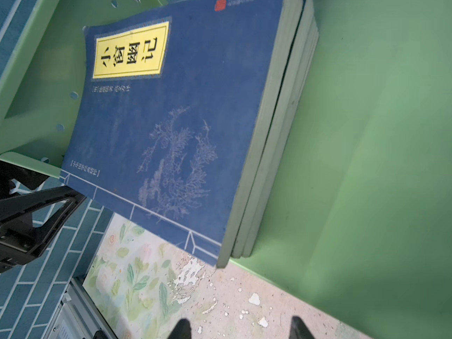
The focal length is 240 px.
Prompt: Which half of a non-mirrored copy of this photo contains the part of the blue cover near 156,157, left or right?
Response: left

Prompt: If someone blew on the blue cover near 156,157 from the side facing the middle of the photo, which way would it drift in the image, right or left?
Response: left

